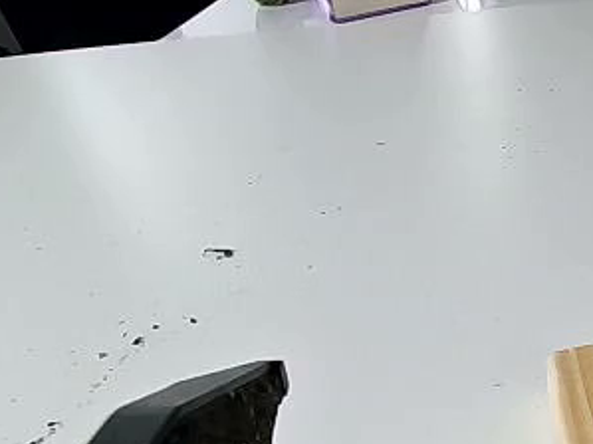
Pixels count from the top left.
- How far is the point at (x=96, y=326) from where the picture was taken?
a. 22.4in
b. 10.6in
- b.
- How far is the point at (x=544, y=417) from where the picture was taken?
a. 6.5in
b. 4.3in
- a.
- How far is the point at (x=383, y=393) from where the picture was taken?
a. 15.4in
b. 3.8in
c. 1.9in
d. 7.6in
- d.
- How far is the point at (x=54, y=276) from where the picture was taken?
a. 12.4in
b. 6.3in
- a.
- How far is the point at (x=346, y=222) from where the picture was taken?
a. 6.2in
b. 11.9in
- b.
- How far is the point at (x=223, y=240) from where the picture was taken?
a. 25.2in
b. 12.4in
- b.
